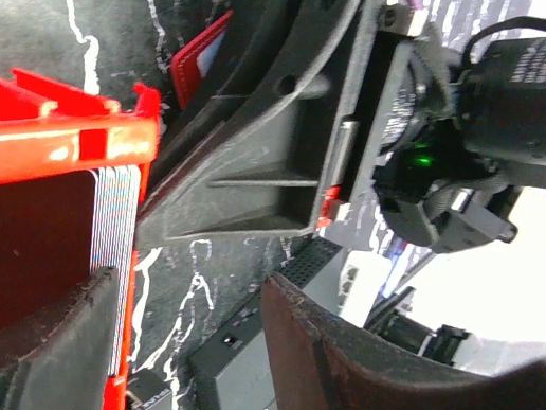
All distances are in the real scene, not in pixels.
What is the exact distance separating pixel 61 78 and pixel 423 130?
0.18 meters

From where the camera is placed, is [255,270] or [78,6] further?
[255,270]

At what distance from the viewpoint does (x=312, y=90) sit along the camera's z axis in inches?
7.05

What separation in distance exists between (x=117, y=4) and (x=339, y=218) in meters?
0.13

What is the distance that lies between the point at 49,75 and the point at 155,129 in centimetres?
8.5

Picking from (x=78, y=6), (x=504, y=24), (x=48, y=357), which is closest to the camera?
(x=48, y=357)

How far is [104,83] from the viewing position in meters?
0.18

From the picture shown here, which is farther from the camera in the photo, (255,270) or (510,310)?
(510,310)

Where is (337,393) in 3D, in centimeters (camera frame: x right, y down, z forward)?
(1.0, 3.0, 7.4)

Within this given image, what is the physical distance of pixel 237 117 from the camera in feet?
0.58

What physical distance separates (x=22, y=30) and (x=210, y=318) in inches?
8.57

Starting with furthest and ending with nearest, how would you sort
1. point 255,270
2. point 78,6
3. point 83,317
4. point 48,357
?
1. point 255,270
2. point 78,6
3. point 83,317
4. point 48,357

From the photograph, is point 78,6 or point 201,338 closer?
point 78,6

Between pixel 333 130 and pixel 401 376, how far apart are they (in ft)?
0.43

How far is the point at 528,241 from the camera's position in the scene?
297mm

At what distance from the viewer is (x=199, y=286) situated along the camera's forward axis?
285 mm

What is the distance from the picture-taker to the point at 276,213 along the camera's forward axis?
0.21 metres

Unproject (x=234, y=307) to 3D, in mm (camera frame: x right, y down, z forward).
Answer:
(-29, 74, 330)

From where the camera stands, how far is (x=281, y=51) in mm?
179

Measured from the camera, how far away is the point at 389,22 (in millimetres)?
181

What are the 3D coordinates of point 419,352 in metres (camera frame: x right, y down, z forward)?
(0.194, 0.199, 0.649)

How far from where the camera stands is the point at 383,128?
20.3 centimetres

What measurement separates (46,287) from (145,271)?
10.6 cm
